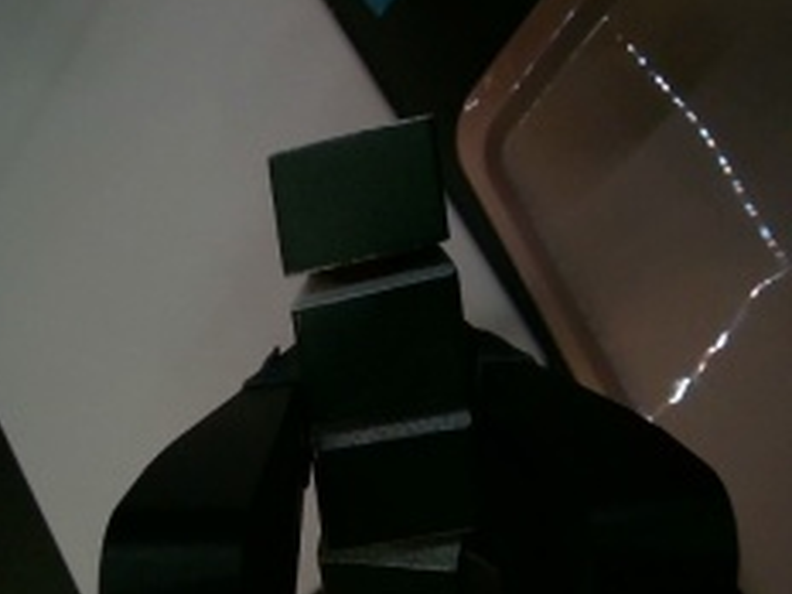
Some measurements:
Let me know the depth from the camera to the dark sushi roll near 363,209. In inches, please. The dark sushi roll near 363,209 has a depth from the camera of 4.4 in.
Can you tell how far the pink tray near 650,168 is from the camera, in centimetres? In this image, the depth of the pink tray near 650,168 is roughly 20.6 cm.
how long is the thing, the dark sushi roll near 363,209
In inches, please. Measured end to end, the dark sushi roll near 363,209 is approximately 1.4 in.
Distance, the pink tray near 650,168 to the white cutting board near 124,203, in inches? The 3D distance between the pink tray near 650,168 and the white cutting board near 124,203 comes to 10.2 in.
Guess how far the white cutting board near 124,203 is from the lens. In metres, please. The white cutting board near 124,203 lies at roughly 0.296 m from the camera.
